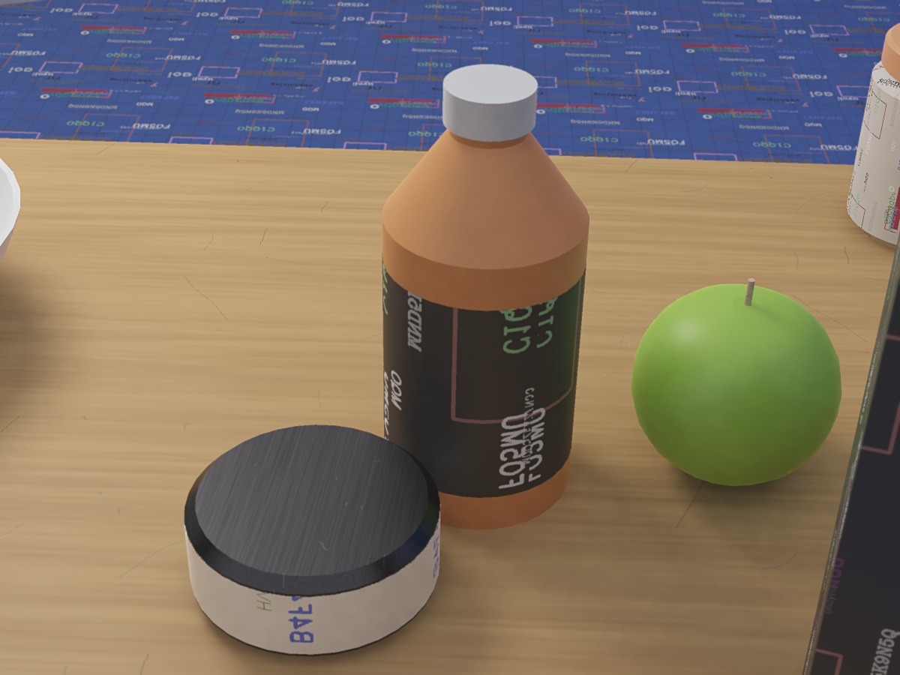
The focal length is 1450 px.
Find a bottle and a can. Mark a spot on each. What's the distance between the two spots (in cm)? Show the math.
Bottle: at (484, 306), depth ≈ 46.7 cm
Can: at (313, 540), depth ≈ 46.3 cm
Offset across the image ≈ 9.3 cm
Depth offset = 46.7 − 46.3 = 0.4 cm
Distance = √(offset across the image² + depth offset²) = √(9.3² + 0.4²) = 9.3 cm
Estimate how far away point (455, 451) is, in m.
0.502
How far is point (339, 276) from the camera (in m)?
0.662
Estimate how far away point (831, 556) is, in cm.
40.1
